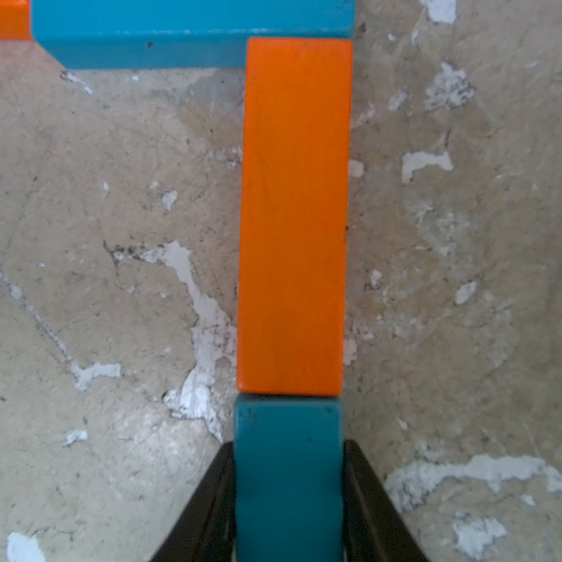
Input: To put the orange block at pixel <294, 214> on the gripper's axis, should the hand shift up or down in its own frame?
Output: Up.
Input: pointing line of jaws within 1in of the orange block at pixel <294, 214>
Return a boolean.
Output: False
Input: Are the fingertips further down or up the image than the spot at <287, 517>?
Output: Up.
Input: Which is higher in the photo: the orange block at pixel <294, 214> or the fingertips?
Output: The orange block at pixel <294, 214>.
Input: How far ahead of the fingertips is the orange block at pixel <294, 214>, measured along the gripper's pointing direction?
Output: ~2.0cm.
